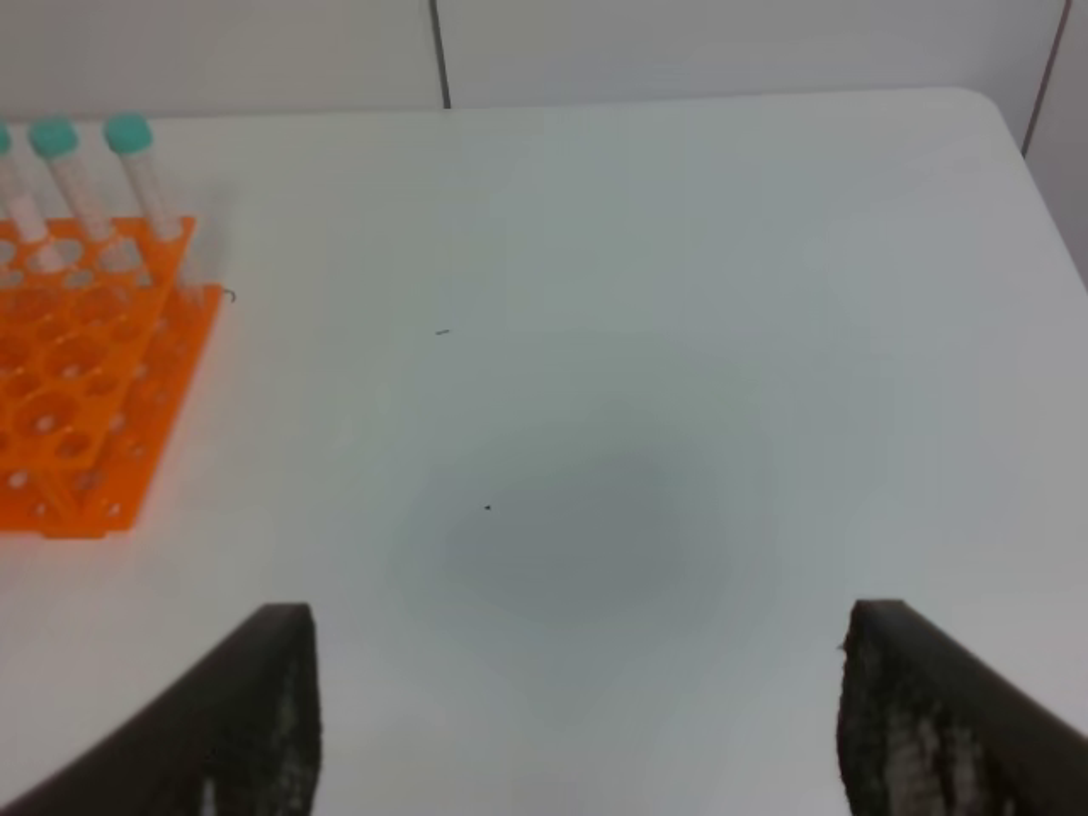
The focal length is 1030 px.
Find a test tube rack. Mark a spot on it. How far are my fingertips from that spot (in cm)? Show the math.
Where the fingertips would meet: at (569, 665), depth ≈ 12.0 cm
Test tube rack: at (99, 347), depth ≈ 44.5 cm
Ahead = object depth − fingertip depth = 44.5 − 12.0 = 32.5 cm
Right of the fingertips ≈ -19.3 cm
Down from the fingertips ≈ -5.6 cm
Straight-line distance = √(ahead² + right² + down²) = √(32.5² + (-19.3)² + (-5.6)²) = 38.2 cm
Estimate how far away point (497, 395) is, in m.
0.499
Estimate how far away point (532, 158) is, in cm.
63.0
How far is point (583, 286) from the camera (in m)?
0.551
